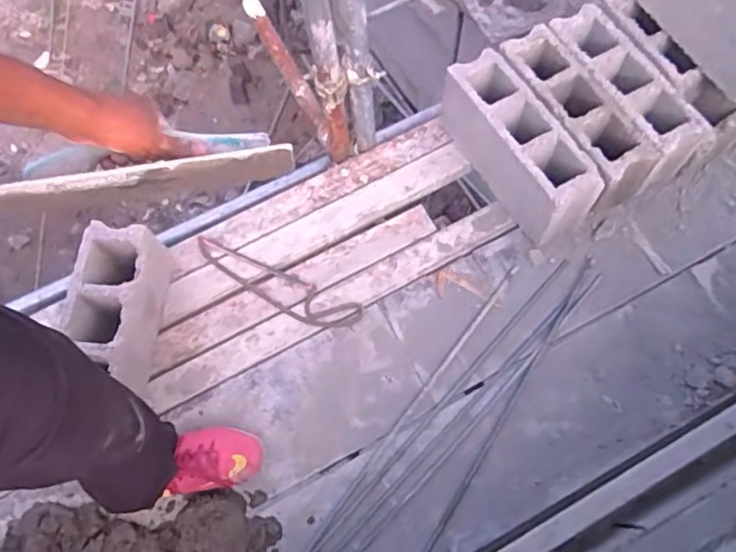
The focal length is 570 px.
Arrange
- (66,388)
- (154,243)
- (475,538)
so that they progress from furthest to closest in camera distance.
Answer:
(154,243), (475,538), (66,388)

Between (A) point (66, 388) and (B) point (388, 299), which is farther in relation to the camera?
(B) point (388, 299)

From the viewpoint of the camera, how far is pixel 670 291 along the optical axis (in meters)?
1.28

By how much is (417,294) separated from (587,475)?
0.50 meters

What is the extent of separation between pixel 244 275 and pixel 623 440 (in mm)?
887

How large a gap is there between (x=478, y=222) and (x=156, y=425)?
0.83m

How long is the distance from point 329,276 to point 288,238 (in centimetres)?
14.5

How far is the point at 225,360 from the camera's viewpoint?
123.9 centimetres

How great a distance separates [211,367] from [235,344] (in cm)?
7.1

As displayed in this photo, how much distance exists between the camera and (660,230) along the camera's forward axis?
4.390 feet

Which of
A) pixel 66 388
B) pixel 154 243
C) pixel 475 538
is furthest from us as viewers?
pixel 154 243

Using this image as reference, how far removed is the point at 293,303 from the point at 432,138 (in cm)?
55.1

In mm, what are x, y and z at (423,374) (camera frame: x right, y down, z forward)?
(119, 210, 1213)

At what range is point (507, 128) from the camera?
1.22 meters

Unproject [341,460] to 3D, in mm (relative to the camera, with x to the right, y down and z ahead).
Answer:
(-55, 377, 1161)

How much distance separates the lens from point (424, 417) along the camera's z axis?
1178mm

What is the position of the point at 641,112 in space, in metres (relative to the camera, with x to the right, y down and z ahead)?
(0.621, -0.373, 1.285)

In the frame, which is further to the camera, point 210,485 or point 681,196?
point 681,196

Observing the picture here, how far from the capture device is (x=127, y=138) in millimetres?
581

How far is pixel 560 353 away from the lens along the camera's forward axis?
1222 millimetres

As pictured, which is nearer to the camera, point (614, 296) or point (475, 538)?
point (475, 538)

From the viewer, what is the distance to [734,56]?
3.919 feet

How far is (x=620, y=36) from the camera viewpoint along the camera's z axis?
129.8cm
